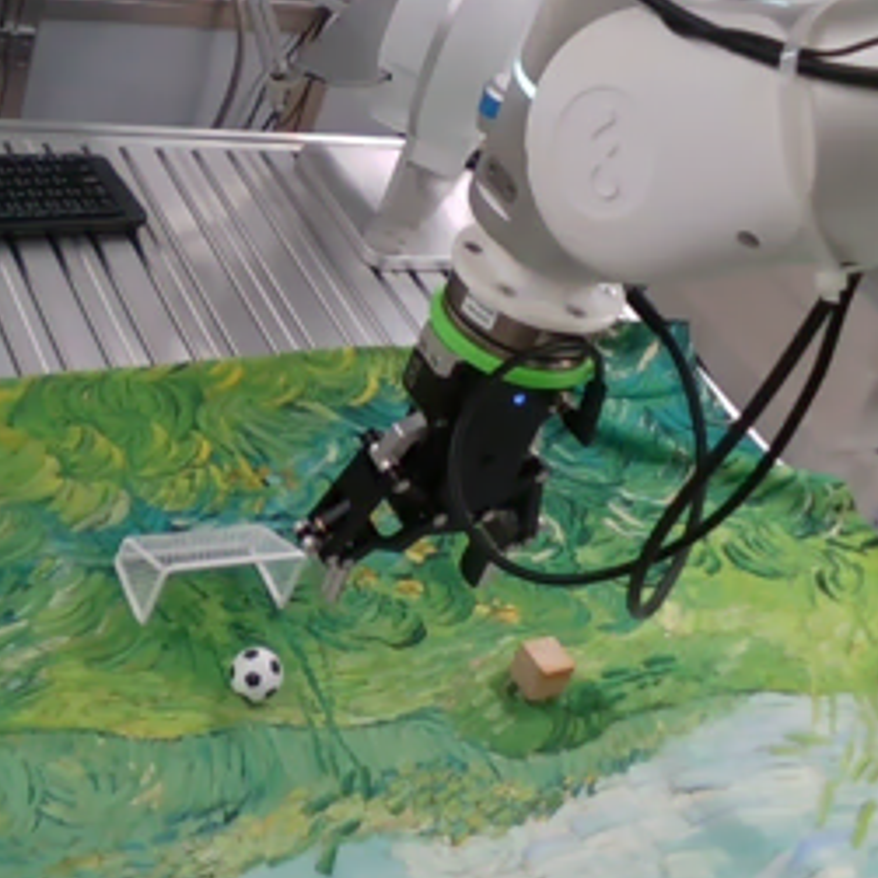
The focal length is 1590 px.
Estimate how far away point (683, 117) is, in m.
0.526
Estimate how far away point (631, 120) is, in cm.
54.2
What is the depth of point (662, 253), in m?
0.547
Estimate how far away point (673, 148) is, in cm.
53.0
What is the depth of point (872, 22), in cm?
48.6
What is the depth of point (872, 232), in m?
0.494
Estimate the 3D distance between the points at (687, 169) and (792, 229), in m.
0.040
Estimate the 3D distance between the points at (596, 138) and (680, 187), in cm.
3.8
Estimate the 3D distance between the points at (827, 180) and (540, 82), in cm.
12.1
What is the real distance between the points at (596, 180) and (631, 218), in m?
0.019
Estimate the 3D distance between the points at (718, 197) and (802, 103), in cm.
4.3
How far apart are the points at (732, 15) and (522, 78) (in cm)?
20.8
